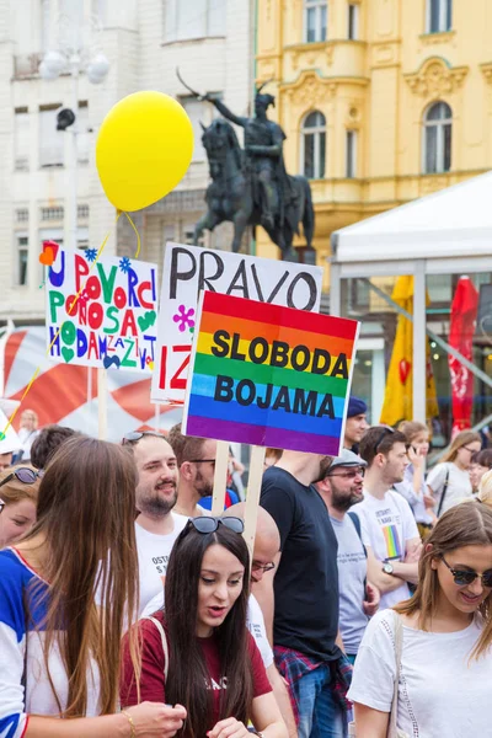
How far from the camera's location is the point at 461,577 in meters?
3.74

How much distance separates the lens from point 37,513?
3.25 meters

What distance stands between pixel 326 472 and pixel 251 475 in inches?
45.3

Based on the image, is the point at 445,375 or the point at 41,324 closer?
the point at 445,375

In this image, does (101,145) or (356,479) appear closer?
(356,479)

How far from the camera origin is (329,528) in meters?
5.62

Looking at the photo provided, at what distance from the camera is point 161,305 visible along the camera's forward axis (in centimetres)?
621

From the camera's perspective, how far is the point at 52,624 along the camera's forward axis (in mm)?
3092

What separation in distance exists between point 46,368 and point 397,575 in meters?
7.22

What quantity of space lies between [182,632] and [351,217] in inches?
1256

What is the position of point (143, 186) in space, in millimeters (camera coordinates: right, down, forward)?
(-525, -935, 7477)

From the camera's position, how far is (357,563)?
6.15m

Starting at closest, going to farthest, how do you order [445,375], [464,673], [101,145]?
[464,673], [101,145], [445,375]

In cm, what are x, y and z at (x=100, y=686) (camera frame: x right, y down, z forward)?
(-32, 69, 316)

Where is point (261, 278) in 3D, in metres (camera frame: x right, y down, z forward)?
(0.06, -0.37, 5.91)

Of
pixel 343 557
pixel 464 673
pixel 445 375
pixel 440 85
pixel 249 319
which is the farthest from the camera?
pixel 440 85

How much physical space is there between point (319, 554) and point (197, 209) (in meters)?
32.4

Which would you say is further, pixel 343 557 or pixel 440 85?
pixel 440 85

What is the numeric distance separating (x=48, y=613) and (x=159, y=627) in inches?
25.9

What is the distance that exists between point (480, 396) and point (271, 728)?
9.94m

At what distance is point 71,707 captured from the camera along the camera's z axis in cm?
310

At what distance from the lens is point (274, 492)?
5.38 m

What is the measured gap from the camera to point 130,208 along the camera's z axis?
7.61 m
